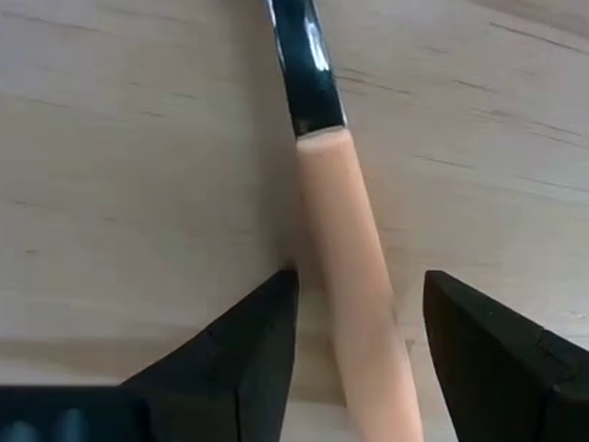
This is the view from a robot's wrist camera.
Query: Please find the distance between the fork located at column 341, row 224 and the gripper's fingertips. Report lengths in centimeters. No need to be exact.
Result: About 2 cm.
